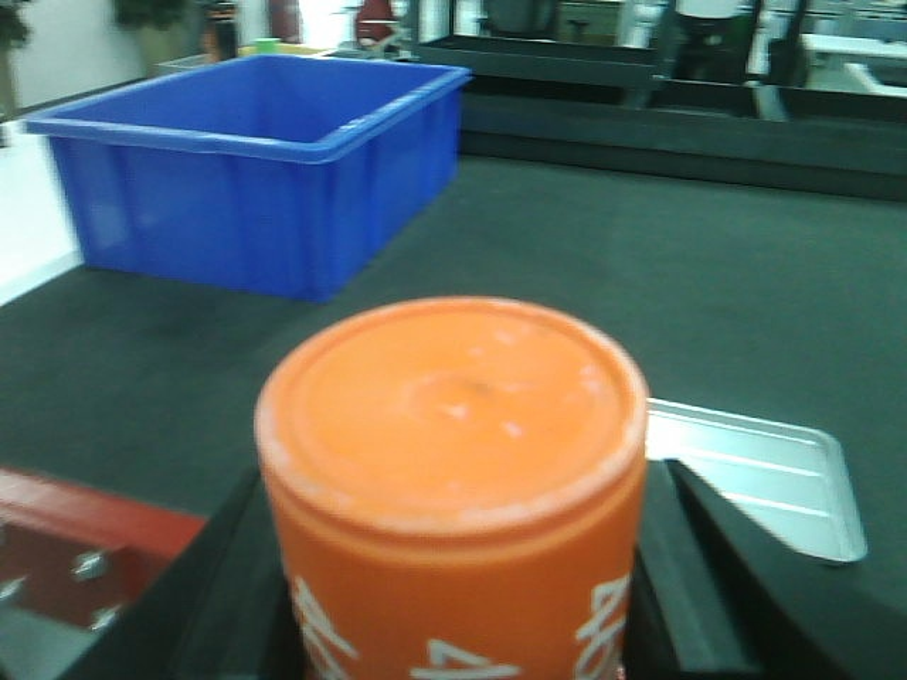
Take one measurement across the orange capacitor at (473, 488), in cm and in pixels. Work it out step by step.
Actual span ≈ 4.1 cm
Edges: (265, 488), (642, 488)
Span in the image = 642 - 265 = 377 px
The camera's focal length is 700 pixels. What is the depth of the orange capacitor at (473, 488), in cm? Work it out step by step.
Depth = focal length · actual span / span in the image = 700 · 4.1 / 377 = 7.6 cm
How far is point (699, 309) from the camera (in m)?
0.734
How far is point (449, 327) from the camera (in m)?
0.096
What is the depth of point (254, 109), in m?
1.062
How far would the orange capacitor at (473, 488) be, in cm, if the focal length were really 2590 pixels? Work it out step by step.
Depth = focal length · actual span / span in the image = 2590 · 4.1 / 377 = 28.2 cm
